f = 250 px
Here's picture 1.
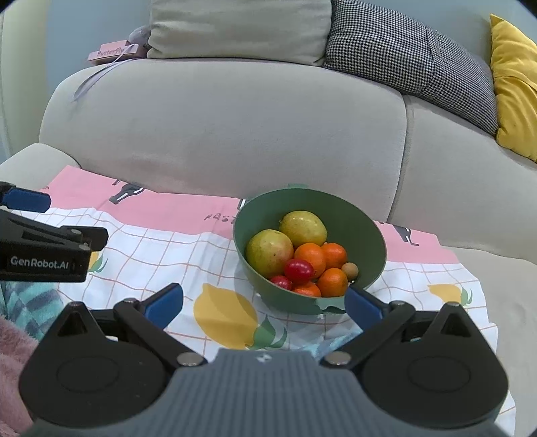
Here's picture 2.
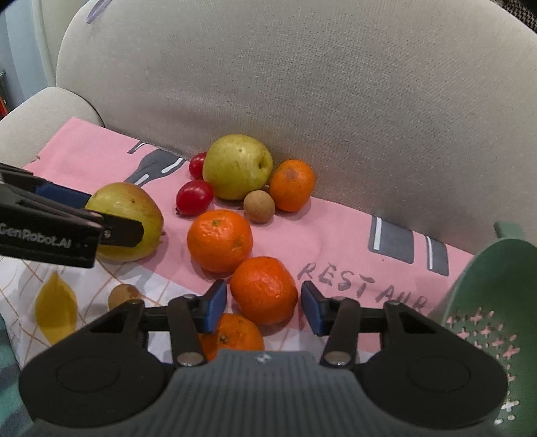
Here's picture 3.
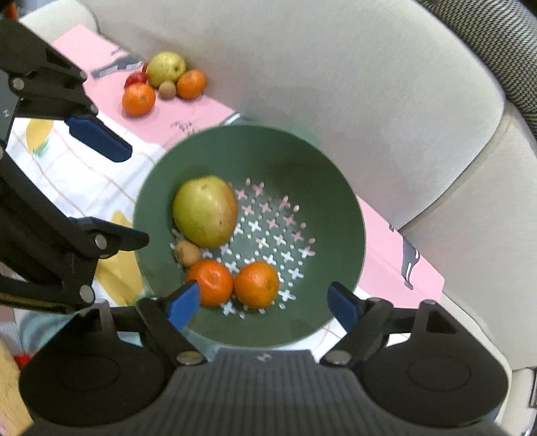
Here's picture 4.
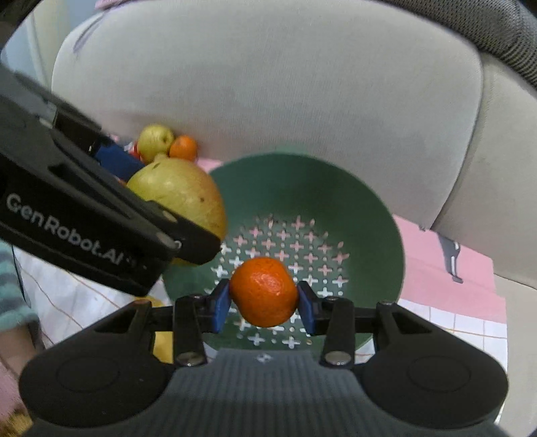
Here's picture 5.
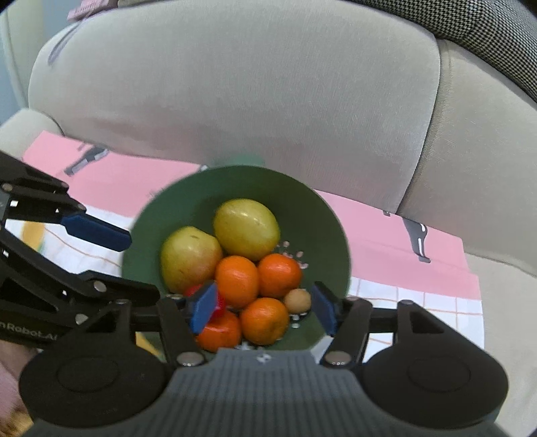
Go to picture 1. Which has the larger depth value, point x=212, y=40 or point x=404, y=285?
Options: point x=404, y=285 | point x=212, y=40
point x=212, y=40
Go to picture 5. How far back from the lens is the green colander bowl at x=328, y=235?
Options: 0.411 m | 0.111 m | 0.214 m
0.214 m
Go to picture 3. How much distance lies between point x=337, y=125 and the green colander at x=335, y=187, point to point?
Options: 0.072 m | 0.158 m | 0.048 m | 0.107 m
0.107 m
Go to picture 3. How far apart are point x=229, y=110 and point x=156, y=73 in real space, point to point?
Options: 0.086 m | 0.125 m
0.125 m
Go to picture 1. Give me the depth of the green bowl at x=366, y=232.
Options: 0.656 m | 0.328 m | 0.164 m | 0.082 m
0.328 m
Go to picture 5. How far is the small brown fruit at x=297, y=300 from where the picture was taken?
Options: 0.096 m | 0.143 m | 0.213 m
0.213 m
